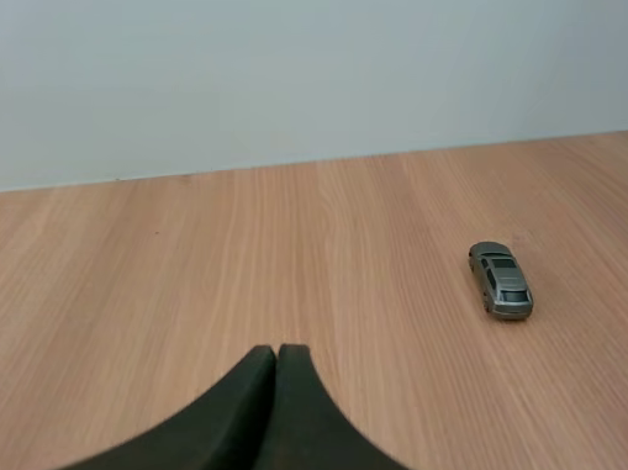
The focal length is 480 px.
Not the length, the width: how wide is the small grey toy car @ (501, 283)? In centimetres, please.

About 2.7 cm.

